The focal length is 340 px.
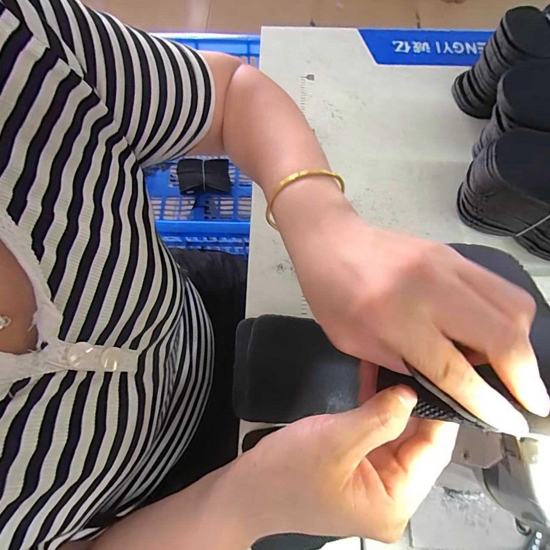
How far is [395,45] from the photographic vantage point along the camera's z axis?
1.707ft

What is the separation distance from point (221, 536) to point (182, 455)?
0.824ft

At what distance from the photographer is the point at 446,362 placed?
152 millimetres

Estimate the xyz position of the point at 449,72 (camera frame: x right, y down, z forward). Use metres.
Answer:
(0.250, -0.290, 0.490)

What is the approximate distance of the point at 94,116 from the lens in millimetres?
217

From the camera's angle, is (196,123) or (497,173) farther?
(497,173)

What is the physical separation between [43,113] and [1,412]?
16.4 centimetres

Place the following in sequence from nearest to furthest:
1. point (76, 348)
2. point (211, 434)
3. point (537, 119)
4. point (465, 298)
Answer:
point (465, 298)
point (76, 348)
point (537, 119)
point (211, 434)

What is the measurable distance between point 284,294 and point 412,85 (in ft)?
1.19

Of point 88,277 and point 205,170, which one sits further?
point 205,170

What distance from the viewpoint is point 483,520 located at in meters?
0.29

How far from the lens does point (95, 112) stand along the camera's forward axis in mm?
216

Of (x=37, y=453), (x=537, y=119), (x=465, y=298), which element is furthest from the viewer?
(x=537, y=119)

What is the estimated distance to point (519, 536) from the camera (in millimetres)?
284

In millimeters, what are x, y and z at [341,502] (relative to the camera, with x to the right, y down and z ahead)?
(31, 106, 160)

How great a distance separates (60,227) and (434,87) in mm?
509

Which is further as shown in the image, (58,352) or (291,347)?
(291,347)

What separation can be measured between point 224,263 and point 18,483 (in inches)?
15.51

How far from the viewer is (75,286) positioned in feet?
0.69

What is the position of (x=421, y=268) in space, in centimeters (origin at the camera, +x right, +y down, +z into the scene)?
(6.5, -0.3, 15.2)

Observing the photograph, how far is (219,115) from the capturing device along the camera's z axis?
317mm

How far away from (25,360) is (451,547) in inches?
14.03

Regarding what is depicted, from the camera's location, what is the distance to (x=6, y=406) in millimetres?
176
